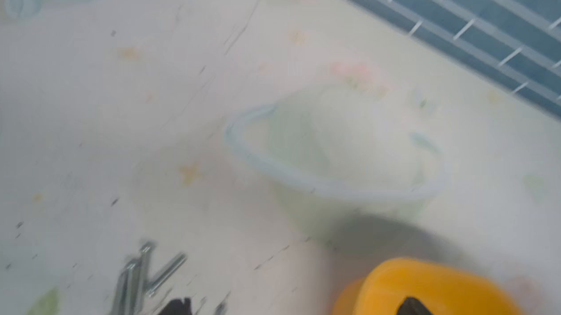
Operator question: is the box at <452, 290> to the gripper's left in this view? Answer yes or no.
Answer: no
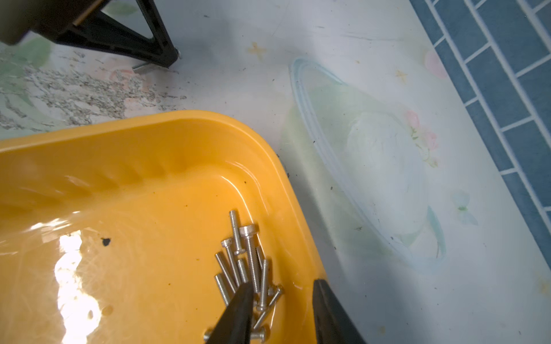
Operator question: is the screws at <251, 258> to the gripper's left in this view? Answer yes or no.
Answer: yes
